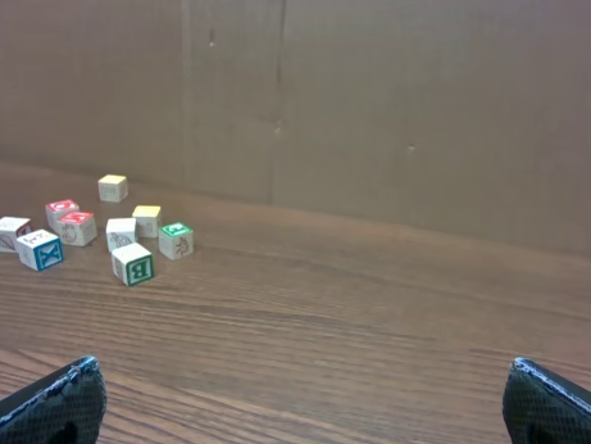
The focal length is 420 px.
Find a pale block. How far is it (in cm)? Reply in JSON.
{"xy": [13, 226], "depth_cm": 45.4}
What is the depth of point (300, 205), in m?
0.643
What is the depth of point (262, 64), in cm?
57.2
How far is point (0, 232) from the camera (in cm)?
44.9
